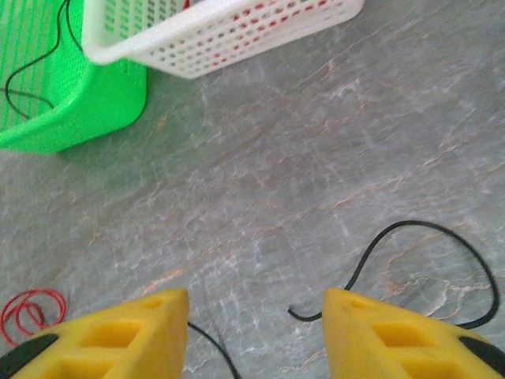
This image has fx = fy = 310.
Considering only vertical motion in the image, which direction moves the gripper toward the white basket at (192, 43)?
Answer:
Up
the spot where the white basket at (192, 43) is: what camera-relative move (left/right, up/down, forward/back) gets the green basket at (97, 100) there?
Answer:
9.9 cm to the right; 3.8 cm up; 3.6 cm back
